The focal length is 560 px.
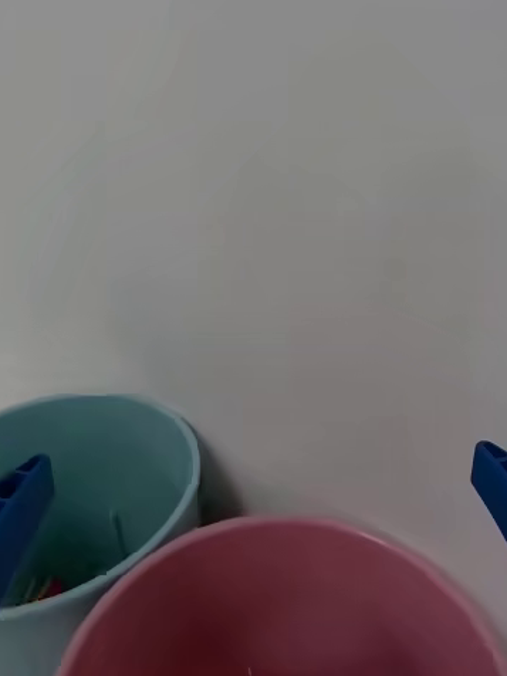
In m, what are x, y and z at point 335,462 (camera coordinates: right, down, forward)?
(0.038, 0.057, 0.263)

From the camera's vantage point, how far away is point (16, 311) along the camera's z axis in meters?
0.474

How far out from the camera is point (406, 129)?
0.580 ft

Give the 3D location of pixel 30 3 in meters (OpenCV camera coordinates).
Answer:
(-0.122, -0.183, 0.294)

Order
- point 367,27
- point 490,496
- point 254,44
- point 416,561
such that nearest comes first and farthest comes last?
1. point 490,496
2. point 367,27
3. point 254,44
4. point 416,561

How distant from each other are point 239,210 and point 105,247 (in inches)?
4.80

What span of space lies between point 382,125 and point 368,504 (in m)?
0.166

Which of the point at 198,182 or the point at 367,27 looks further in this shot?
the point at 198,182

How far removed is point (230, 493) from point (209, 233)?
16.4cm

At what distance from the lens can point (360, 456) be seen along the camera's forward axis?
0.250 meters

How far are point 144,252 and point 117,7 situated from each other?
0.121 meters

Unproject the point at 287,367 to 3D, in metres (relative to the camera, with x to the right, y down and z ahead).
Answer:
(0.016, 0.013, 0.261)

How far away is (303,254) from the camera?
227 millimetres

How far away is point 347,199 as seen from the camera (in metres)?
0.203

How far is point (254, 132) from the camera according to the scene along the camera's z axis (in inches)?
8.68

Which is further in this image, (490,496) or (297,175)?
(297,175)

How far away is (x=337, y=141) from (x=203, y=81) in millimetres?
71

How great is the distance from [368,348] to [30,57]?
0.259m

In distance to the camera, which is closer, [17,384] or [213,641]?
[213,641]

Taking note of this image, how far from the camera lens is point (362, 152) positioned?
190 millimetres

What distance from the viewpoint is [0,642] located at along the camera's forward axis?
23.9 cm

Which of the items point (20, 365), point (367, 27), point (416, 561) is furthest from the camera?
point (20, 365)

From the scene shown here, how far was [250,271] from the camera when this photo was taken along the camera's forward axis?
0.832 feet
